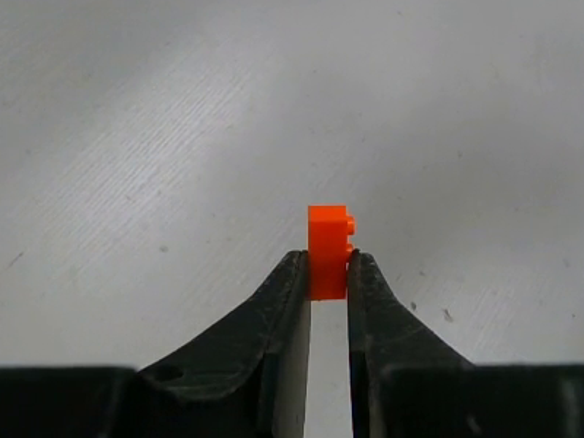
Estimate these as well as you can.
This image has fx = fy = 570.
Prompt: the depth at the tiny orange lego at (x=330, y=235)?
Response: 14.3cm

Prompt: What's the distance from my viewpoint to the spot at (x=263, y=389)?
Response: 7.8cm

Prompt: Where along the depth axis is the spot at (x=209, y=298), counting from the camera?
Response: 37.0cm

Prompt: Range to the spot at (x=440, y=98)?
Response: 45.7cm

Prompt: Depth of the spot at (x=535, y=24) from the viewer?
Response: 50.8cm

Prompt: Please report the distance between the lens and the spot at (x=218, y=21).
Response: 42.4cm

